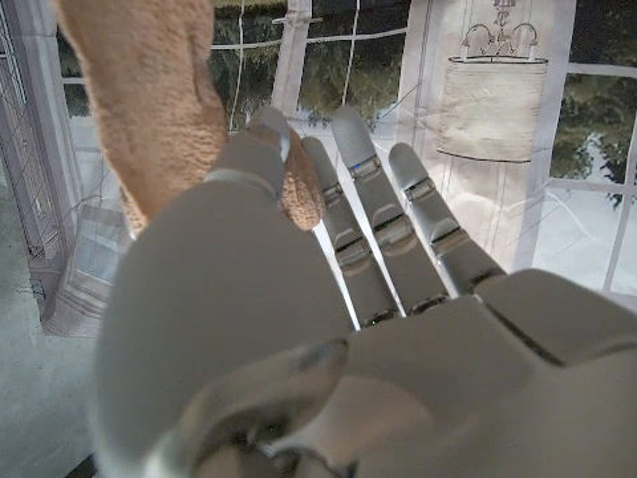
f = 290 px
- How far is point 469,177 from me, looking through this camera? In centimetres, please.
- 35.7 centimetres
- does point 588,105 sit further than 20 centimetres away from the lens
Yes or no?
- yes
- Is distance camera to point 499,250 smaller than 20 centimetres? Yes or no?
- no
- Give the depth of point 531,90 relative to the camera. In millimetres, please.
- 336 millimetres
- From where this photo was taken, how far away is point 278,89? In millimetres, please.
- 456 millimetres
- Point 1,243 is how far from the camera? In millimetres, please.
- 847 millimetres
